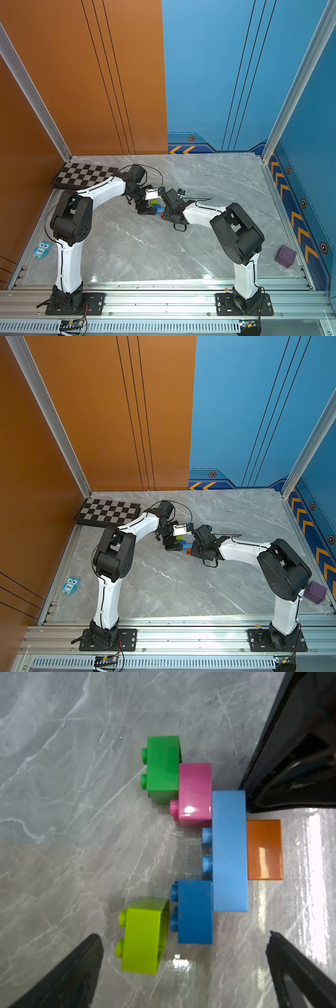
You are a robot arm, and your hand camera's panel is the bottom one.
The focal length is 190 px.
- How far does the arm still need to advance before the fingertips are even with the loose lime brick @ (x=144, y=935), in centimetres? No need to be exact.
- 1 centimetre.
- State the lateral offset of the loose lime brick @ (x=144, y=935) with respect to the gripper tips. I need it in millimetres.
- 24 millimetres left.
